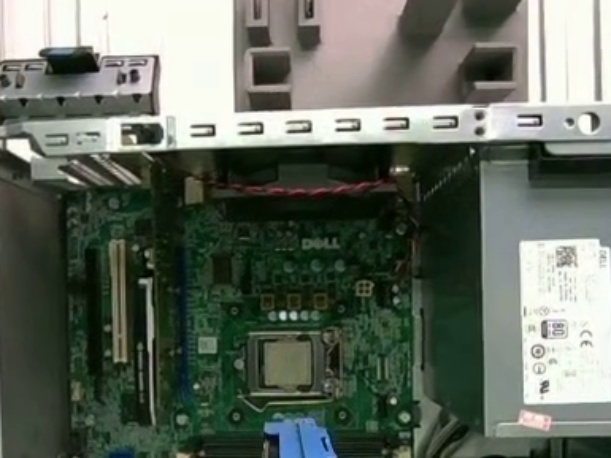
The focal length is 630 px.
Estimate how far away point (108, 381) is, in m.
0.446
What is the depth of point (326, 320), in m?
0.439
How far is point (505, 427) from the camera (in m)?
0.297
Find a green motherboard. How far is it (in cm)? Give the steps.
Position in the image: (226, 316)
Endpoints: (71, 348), (411, 345)
Size in the image = √((411 − 71)² + (348 − 345)²) = 340 px
True size ≈ 24.0 cm
Depth = focal length × true size / size in the image = 630 × 24.0 / 340 = 44.5 cm
